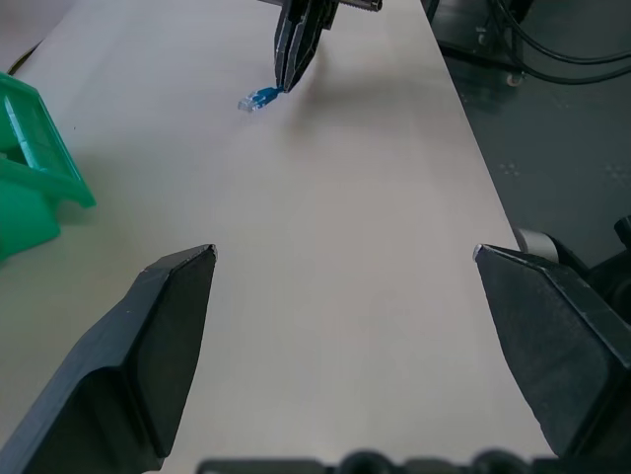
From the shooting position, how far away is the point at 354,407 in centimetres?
18.6

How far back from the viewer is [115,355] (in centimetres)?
6.0

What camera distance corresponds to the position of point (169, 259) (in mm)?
88

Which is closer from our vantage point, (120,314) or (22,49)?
(120,314)

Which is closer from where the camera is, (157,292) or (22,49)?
(157,292)

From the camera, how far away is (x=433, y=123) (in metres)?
0.331

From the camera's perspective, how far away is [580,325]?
0.067m

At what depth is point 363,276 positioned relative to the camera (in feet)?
0.764

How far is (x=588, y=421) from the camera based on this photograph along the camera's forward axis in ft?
0.209

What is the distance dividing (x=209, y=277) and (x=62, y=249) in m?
0.173

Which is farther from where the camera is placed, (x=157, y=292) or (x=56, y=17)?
(x=56, y=17)

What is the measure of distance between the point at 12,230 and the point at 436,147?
28.6 centimetres

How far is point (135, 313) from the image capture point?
0.067m

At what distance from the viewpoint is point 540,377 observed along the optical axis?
7.6cm

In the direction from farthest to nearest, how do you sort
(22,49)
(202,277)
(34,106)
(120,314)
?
1. (22,49)
2. (34,106)
3. (202,277)
4. (120,314)

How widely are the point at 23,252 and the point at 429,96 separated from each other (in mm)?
333

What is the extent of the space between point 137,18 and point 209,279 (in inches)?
15.98

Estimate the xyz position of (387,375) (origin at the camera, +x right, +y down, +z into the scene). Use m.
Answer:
(0.037, 0.070, 0.197)

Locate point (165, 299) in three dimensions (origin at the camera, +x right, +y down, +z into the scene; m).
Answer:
(-0.028, 0.011, 0.071)

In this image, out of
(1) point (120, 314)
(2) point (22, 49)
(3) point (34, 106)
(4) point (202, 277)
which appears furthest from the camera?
(2) point (22, 49)

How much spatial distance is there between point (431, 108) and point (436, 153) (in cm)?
6.0

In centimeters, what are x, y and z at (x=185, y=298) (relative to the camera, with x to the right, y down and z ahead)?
(-2.7, 1.3, 8.1)
